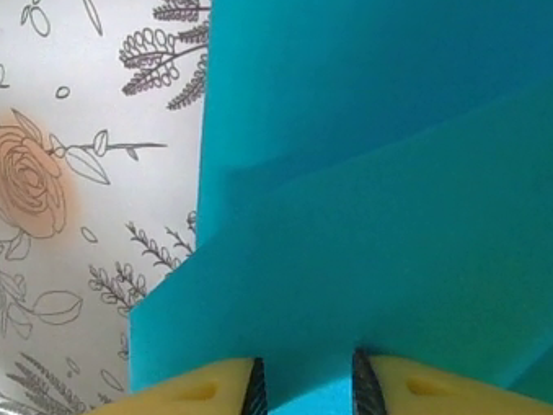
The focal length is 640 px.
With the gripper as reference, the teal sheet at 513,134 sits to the right.
